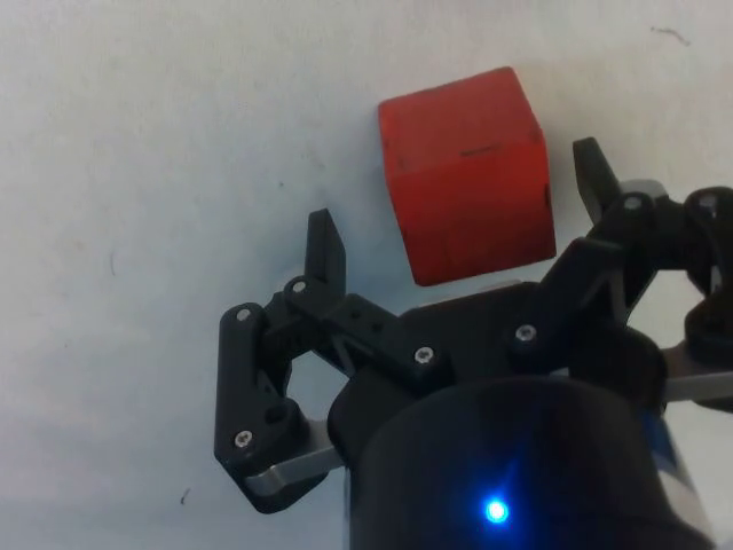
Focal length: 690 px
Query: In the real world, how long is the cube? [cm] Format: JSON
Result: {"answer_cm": 6.7}
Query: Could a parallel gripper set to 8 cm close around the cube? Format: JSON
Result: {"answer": true}
